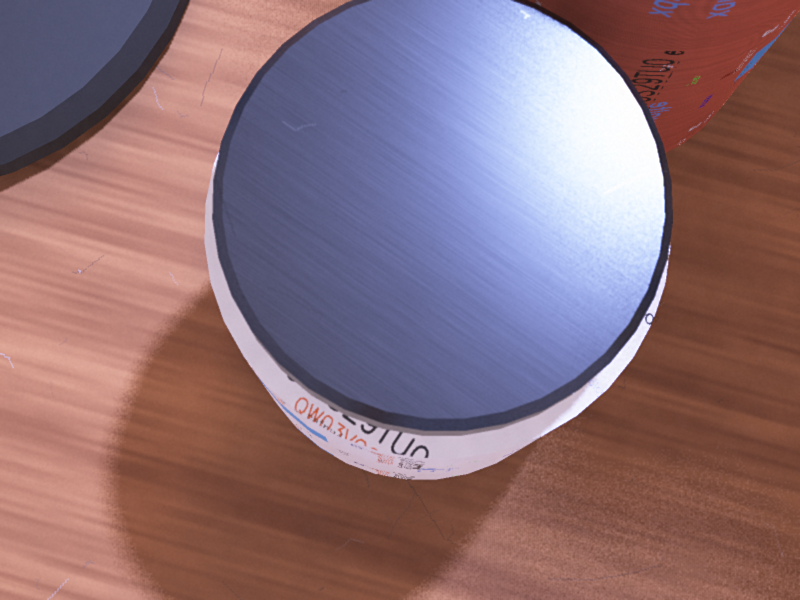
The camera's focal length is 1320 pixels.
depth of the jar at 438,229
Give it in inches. 9.1 inches.
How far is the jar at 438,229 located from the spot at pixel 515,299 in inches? 0.7 inches.
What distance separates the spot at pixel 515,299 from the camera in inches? 9.0 inches.
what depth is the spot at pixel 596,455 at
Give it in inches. 13.4 inches.
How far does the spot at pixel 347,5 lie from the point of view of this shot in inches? 9.4 inches.
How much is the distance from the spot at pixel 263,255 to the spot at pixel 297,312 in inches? 0.5 inches.
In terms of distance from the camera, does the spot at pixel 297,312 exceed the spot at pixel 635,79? No.
